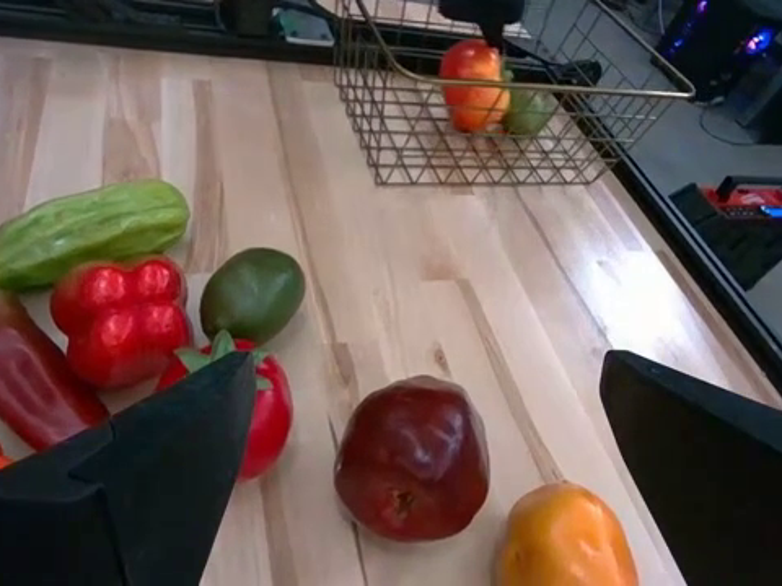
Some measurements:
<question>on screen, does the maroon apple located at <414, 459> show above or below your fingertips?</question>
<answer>In the picture, the maroon apple located at <414, 459> is below the fingertips.</answer>
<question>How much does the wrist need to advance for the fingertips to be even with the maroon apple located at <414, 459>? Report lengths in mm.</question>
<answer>The maroon apple located at <414, 459> is 96 mm ahead.</answer>
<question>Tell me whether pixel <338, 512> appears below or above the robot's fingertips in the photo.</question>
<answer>In the photo, pixel <338, 512> is below the robot's fingertips.</answer>
